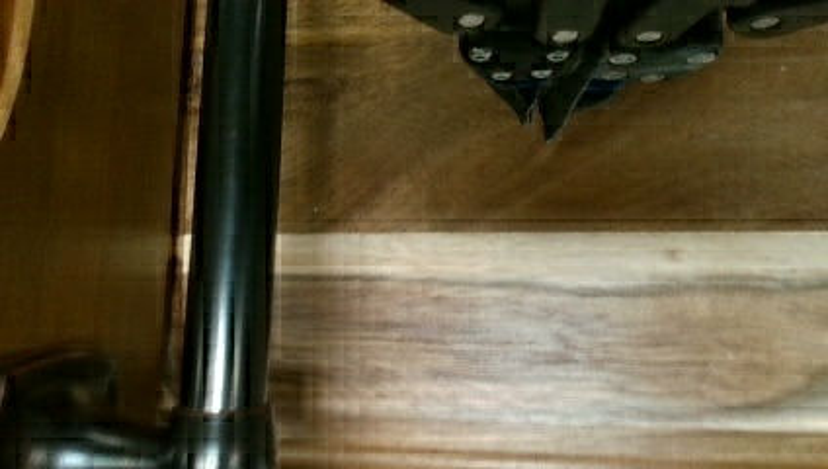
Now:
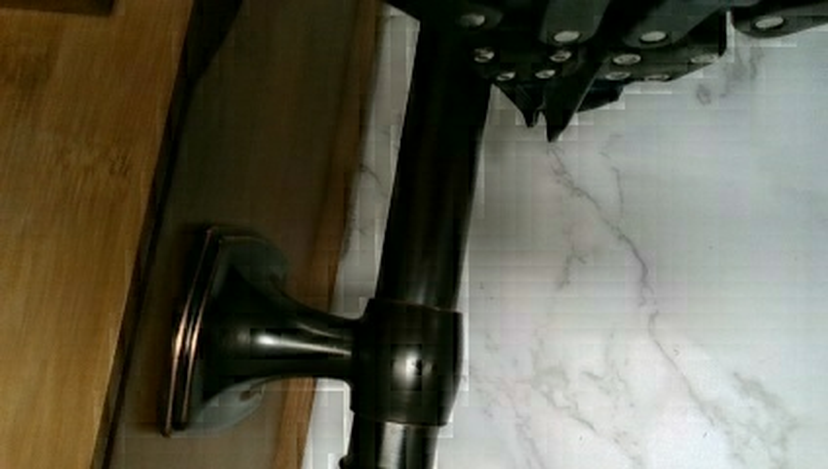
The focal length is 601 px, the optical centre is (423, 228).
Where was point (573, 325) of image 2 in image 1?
out of view
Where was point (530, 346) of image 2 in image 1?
out of view
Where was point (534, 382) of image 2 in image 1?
out of view
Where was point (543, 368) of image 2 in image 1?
out of view
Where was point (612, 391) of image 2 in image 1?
out of view
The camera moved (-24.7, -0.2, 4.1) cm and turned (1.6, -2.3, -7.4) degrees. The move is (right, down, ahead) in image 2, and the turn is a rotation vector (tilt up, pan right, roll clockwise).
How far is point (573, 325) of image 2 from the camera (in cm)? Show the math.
In image 1: out of view, so can't triangulate
Estimated depth ~ 21.2 cm
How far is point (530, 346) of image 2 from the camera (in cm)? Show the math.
In image 1: out of view, so can't triangulate
Estimated depth ~ 21.3 cm
